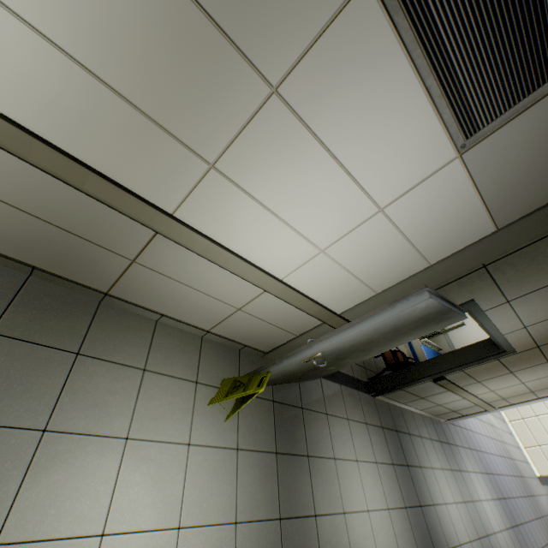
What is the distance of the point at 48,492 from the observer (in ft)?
5.12

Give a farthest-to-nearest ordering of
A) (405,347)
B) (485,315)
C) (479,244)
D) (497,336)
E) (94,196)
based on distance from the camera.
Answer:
1. (405,347)
2. (497,336)
3. (485,315)
4. (479,244)
5. (94,196)

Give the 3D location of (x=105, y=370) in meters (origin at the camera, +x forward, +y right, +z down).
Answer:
(2.08, -1.28, 0.73)

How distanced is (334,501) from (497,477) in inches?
298

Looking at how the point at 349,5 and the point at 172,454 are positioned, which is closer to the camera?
the point at 349,5

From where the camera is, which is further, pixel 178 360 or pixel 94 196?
pixel 178 360

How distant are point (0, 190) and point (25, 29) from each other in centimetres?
90

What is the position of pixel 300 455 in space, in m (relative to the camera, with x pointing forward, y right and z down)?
(2.99, 0.28, 1.98)

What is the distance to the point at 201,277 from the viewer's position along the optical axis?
2.22 meters

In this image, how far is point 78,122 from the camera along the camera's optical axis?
1326 mm

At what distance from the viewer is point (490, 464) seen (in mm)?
7488

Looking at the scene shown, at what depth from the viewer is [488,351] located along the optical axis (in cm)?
378

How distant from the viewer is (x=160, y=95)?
1264mm

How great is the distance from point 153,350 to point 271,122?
81.4 inches

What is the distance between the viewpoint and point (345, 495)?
10.3 ft

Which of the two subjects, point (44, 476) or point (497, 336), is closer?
point (44, 476)

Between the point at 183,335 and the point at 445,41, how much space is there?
9.08 ft

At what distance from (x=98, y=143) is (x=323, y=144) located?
1.16 m

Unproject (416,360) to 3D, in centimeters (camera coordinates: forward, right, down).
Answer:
(568, 295, 180)

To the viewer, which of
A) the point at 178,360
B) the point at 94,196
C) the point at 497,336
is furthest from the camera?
the point at 497,336

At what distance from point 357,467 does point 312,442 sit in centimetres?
88

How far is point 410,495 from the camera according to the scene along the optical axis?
4.07 meters

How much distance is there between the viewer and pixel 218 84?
4.09 ft
